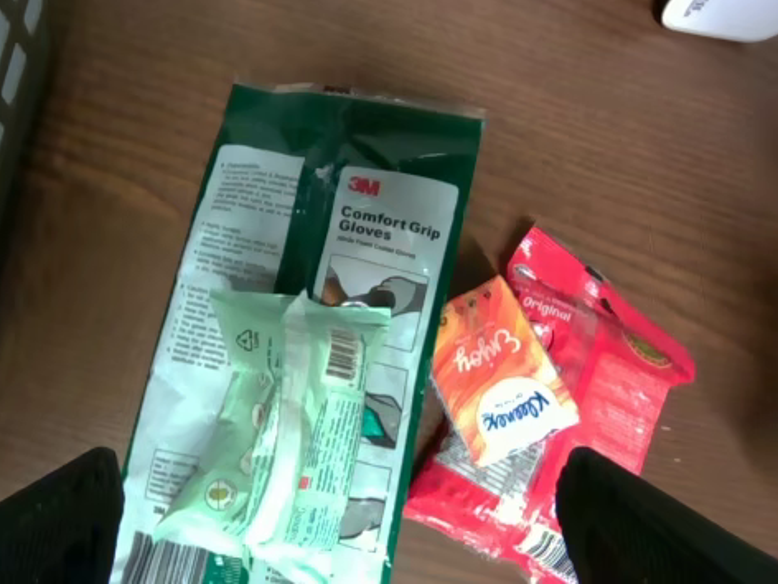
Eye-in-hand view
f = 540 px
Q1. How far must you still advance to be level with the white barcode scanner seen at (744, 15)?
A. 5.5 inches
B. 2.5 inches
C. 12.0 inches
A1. C

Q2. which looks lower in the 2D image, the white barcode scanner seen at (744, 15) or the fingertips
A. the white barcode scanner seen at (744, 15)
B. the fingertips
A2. B

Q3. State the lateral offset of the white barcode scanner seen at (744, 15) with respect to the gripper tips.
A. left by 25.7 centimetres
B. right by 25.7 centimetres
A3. B

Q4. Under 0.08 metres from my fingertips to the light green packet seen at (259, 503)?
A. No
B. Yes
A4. A

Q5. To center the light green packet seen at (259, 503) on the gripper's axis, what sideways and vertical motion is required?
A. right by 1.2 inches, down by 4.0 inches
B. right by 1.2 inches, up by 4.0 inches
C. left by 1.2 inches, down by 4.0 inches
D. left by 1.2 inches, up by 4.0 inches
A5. C

